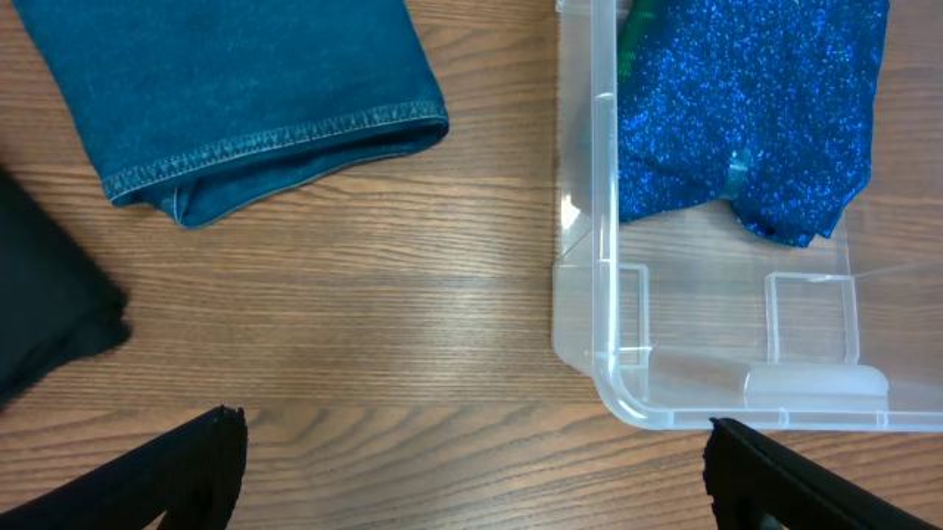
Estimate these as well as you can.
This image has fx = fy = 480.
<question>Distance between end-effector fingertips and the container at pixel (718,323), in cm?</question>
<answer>About 32.6 centimetres from the container at pixel (718,323).</answer>
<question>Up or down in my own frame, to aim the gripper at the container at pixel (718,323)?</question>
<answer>It's down.</answer>
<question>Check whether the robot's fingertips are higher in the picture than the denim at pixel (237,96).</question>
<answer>No.</answer>
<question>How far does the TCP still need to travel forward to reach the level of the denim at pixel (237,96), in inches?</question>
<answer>Roughly 9.1 inches ahead of the tips.</answer>
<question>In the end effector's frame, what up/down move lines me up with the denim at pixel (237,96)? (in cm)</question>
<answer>The gripper should go 3.8 centimetres up.</answer>
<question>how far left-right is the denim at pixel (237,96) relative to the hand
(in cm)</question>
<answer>About 14.2 centimetres to the left, I think.</answer>
